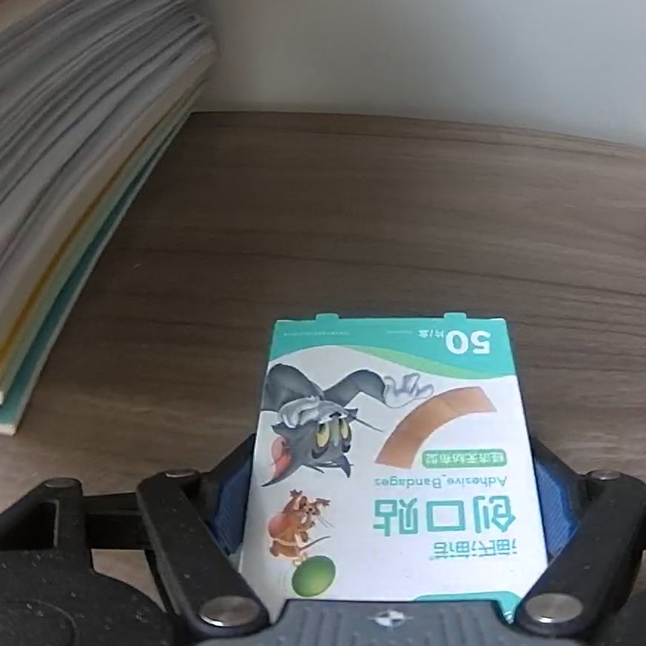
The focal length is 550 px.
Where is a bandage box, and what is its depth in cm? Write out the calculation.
Pixel: (394, 478)
Endpoints: (253, 466), (533, 467)
Apparent size = sqrt((533 - 253)^2 + (467 - 466)^2) = 280 px
Actual size ≈ 6.6 cm
Depth = focal length * actual size / apparent size = 550 * 6.6 / 280 = 13.0 cm
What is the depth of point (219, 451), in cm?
18.4
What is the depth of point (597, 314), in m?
0.243
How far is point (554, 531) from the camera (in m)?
0.111
